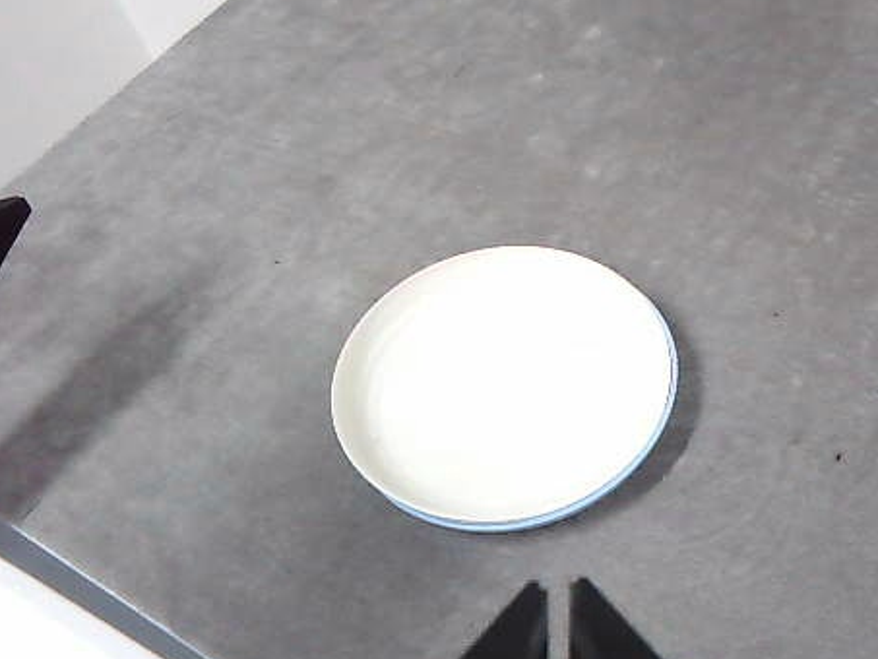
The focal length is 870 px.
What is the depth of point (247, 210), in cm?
69.8
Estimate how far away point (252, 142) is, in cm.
75.1
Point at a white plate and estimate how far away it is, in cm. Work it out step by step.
Location: (506, 382)
Edge pixels: (332, 388), (675, 388)
Apparent size = 675 - 332 = 343 px
True size: about 21.2 cm
Depth = focal length * true size / apparent size = 870 * 21.2 / 343 = 53.8 cm
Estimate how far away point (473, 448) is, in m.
0.510
